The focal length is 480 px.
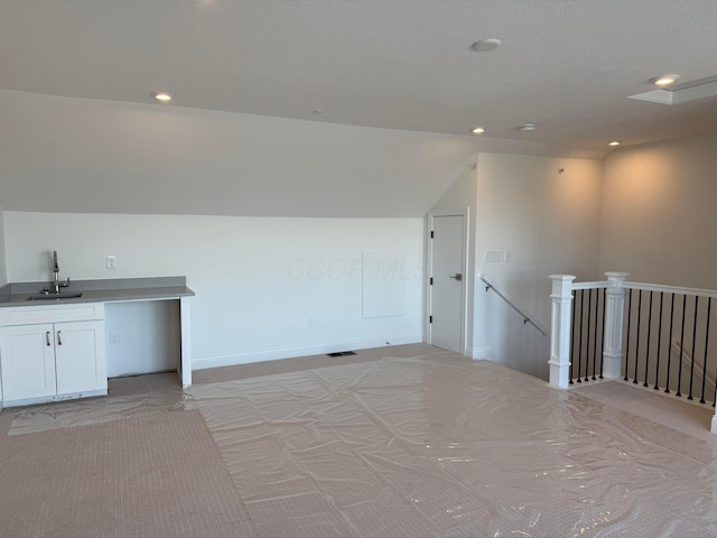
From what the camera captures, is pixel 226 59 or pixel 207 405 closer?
pixel 226 59

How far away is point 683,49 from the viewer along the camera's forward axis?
109 inches

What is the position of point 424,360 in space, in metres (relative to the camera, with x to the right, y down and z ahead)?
(0.74, 1.04, 5.50)

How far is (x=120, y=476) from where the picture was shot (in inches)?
115

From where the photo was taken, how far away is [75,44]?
8.52 ft

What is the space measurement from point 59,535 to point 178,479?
25.8 inches

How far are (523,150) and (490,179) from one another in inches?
21.4

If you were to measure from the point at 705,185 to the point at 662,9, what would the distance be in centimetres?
375

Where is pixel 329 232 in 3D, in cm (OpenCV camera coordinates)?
(-34, -43, 576)

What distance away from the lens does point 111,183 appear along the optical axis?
444 cm

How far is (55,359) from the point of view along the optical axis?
4051mm

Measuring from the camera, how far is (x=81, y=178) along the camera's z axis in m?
4.31

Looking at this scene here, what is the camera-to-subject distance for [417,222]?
6.27 metres

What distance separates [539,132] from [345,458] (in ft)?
12.2

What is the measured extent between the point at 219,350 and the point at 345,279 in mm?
1676

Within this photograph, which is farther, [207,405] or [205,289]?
[205,289]

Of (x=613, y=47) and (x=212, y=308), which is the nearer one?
(x=613, y=47)

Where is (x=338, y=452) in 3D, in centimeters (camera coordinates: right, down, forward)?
(-13, 123, 327)

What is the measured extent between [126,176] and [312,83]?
2.18m

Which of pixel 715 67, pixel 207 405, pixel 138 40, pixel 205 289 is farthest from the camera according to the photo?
pixel 205 289

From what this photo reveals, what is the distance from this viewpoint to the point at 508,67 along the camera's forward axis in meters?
3.01

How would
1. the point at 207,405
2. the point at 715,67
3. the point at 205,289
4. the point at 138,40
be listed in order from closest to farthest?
the point at 138,40, the point at 715,67, the point at 207,405, the point at 205,289

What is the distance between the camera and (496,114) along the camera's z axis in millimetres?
4195
